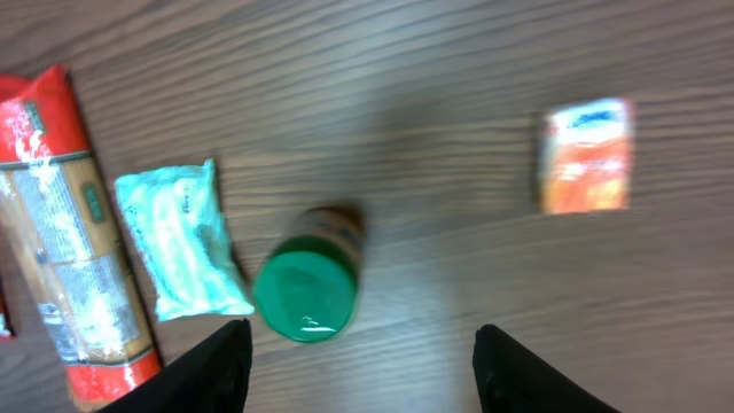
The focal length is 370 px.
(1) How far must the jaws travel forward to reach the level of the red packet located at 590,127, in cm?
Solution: 17.0 centimetres.
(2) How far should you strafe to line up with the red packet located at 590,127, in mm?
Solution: 147 millimetres to the right.
